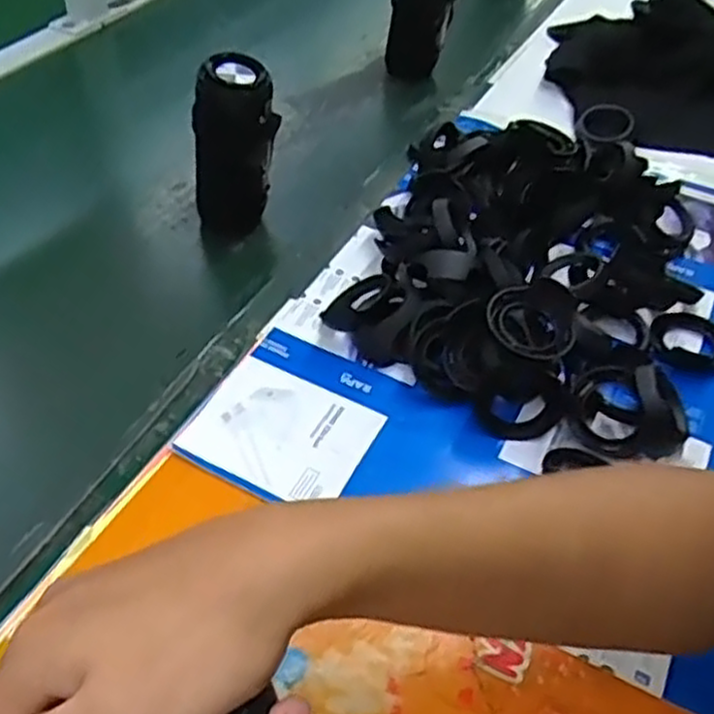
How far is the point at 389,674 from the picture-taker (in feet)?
1.393

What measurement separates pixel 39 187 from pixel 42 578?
0.718 meters

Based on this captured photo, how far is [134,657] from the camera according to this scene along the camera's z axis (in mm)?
245

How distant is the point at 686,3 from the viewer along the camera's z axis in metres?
0.978

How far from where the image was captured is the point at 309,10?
113.8 cm

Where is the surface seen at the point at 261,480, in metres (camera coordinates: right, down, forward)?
(-0.065, 0.083, 0.510)

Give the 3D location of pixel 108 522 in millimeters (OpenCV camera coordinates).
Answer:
(-161, 107, 479)

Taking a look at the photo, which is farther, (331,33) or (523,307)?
(331,33)

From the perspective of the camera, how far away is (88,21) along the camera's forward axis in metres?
1.043

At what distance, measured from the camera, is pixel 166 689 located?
242mm

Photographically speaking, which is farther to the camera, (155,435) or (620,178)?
(620,178)

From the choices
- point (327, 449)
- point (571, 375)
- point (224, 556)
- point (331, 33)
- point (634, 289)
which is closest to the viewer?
point (224, 556)

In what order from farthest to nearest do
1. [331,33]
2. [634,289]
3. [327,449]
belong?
[331,33] > [634,289] > [327,449]

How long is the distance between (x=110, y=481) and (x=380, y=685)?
0.219 meters

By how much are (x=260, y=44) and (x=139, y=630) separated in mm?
1091

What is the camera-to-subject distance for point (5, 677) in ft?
0.834

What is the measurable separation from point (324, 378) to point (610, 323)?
0.784 feet

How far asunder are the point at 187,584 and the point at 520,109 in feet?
2.753

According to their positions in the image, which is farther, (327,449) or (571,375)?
(571,375)

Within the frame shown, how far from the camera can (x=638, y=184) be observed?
0.732 meters

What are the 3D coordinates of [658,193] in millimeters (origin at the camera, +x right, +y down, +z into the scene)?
(268, -146, 708)

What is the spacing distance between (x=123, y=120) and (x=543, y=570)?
97.9 centimetres

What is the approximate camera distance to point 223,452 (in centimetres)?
52.1
